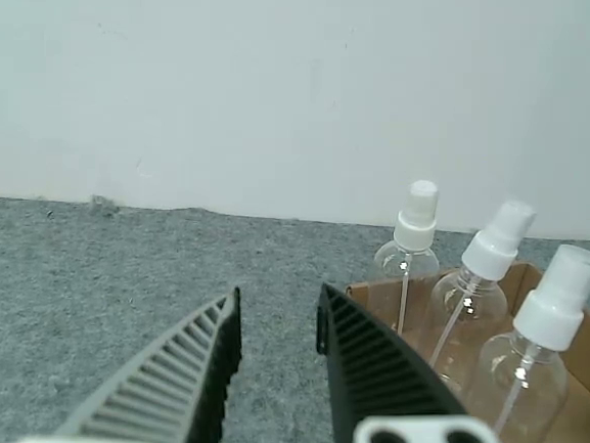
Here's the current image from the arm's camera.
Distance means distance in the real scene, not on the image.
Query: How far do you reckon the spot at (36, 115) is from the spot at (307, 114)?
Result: 34.5 cm
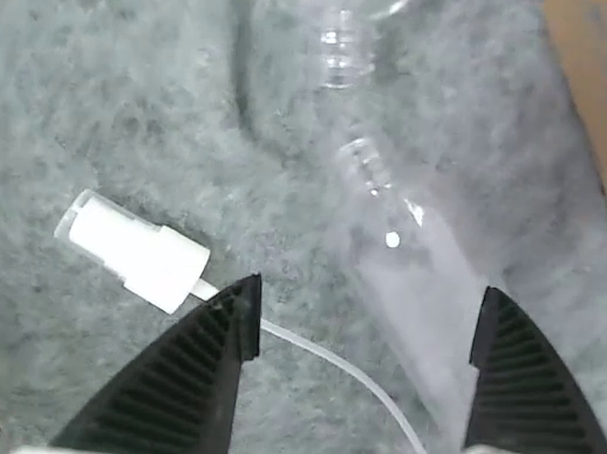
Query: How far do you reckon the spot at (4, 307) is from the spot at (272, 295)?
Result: 8.9 cm
